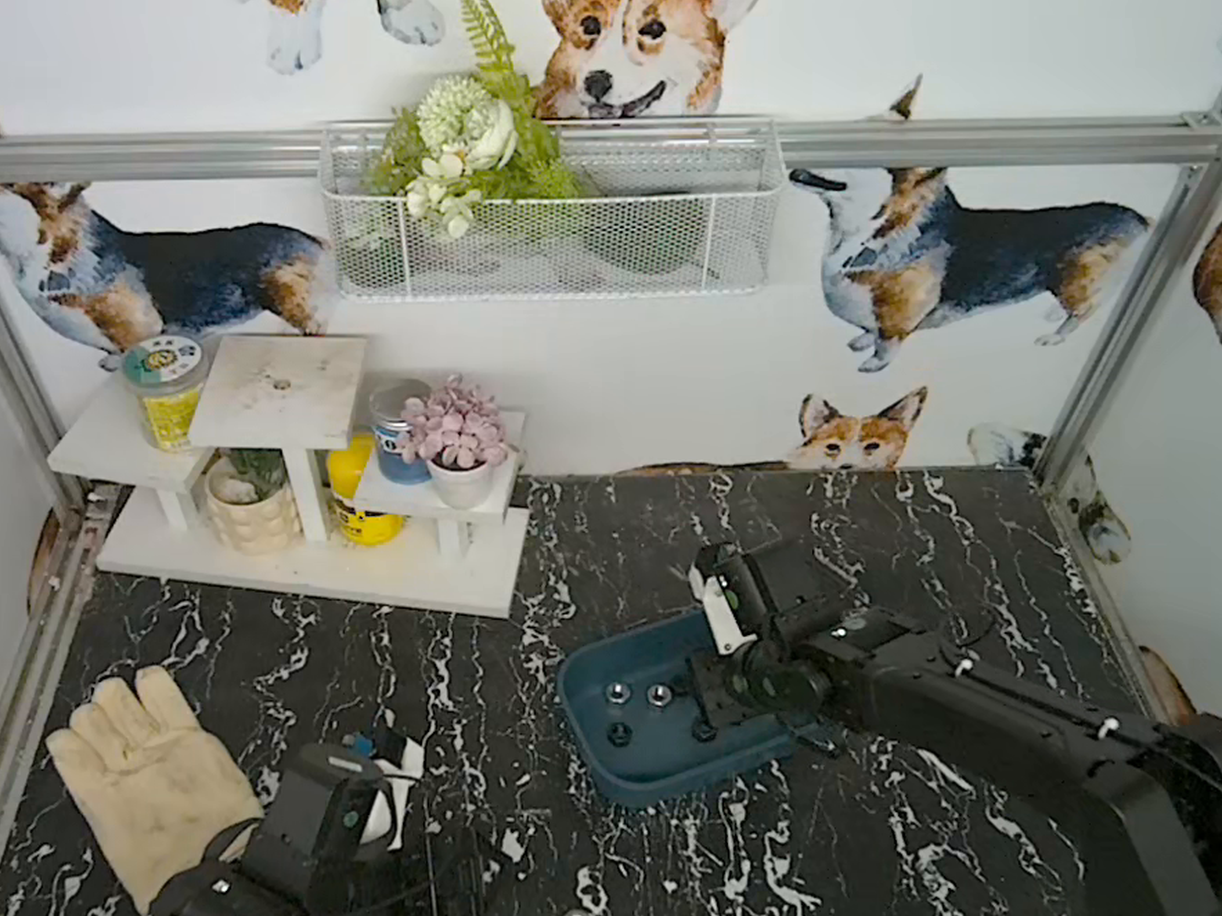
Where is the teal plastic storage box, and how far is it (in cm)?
(635, 714), 103.0 cm
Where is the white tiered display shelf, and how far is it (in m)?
(280, 490), 1.108 m
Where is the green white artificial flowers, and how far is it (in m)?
(478, 133), 0.788 m
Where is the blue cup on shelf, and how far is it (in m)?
(388, 397), 0.985 m
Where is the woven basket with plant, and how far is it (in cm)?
(253, 508), 110.5 cm
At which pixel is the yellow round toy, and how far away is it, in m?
(348, 465), 1.071 m
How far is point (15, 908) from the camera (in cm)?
91.2
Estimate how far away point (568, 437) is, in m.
1.248
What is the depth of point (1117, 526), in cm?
117.5
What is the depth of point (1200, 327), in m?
1.021
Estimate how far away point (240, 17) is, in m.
0.864
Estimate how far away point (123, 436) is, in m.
1.054
